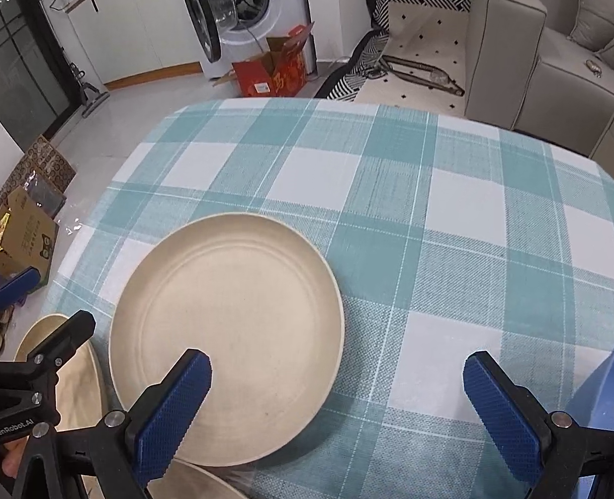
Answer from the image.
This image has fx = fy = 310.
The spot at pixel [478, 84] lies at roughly 31.1 in from the camera.
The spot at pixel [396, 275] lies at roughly 9.2 in from the camera.
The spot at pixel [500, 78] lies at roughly 28.6 in from the camera.
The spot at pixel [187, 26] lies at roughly 49.0 in from the camera.
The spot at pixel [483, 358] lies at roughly 3.6 in from the camera.
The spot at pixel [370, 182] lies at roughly 11.3 in from the camera.
